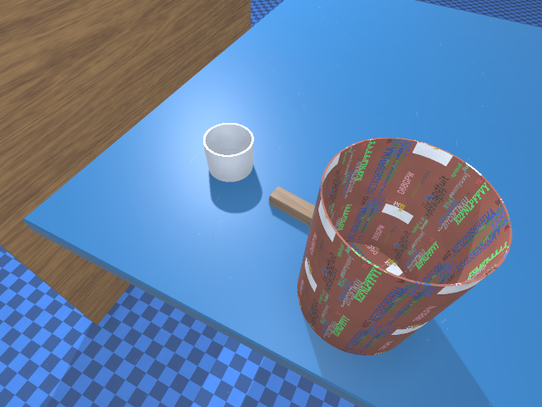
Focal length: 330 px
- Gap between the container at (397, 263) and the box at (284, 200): 3.0 centimetres
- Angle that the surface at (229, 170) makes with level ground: 88°
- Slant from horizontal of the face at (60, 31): 90°
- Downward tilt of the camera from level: 52°
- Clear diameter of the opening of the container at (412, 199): 13.0 centimetres
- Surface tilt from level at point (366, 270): 90°
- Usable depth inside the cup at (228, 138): 4.5 centimetres
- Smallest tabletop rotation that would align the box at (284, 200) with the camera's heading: 59°
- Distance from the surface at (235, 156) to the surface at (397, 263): 24.0 centimetres
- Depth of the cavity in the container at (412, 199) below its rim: 16.7 centimetres
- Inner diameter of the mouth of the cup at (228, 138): 6.3 centimetres
